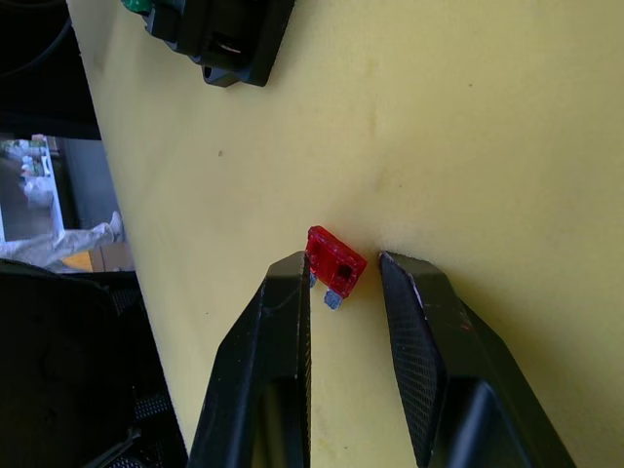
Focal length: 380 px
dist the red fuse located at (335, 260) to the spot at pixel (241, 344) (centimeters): 5
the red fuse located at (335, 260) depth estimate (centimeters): 11
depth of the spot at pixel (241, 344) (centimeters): 7
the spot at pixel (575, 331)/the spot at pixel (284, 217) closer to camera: spot at pixel (575, 331)
